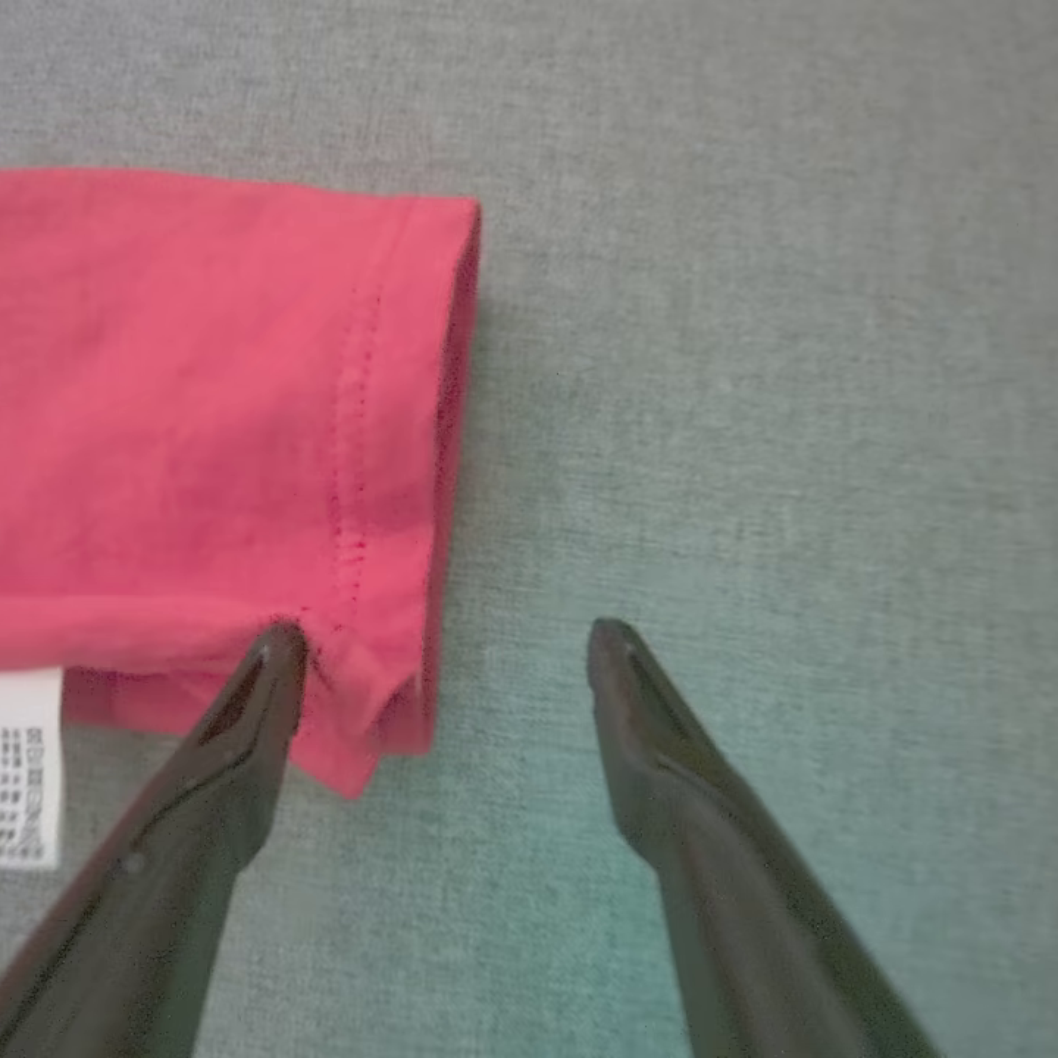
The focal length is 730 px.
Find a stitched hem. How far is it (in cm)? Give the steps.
Position in the image: (375, 440)
Endpoints: (372, 753), (428, 200)
Size in pixels = sqrt((428 - 372)^2 + (753 - 200)^2) = 556 px
Physical size: about 9.7 cm
Distance from the camera = focal length * physical size / size in pixels = 730 * 9.7 / 556 = 12.7 cm
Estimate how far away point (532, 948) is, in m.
0.131
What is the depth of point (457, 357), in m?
0.137
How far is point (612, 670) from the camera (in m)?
0.095
